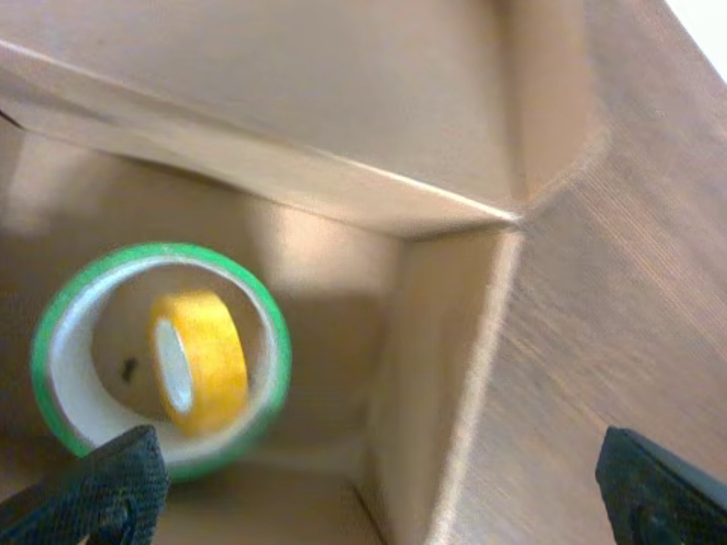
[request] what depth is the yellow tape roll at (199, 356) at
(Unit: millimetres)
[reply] Approximately 201 millimetres.
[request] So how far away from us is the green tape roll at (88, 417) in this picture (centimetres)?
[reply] Approximately 19.3 centimetres.
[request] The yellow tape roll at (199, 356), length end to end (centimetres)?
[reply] Approximately 6.0 centimetres.
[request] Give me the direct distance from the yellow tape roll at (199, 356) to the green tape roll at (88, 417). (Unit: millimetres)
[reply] Approximately 48 millimetres.
